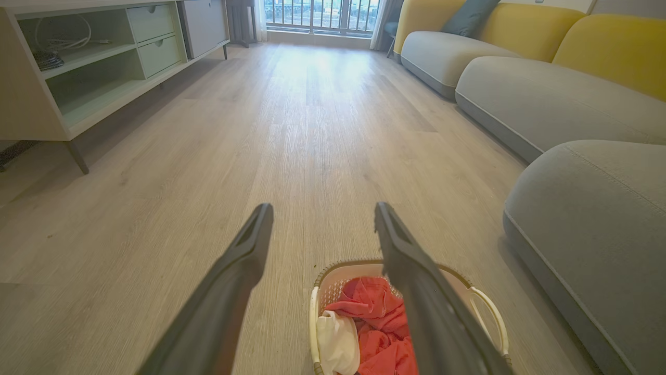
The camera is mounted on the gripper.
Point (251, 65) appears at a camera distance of 231 cm.
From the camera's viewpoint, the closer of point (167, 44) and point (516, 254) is point (516, 254).
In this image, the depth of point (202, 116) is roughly 136 cm.
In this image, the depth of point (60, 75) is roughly 113 cm.
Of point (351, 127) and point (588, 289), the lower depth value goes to point (588, 289).
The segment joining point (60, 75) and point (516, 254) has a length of 200 cm.
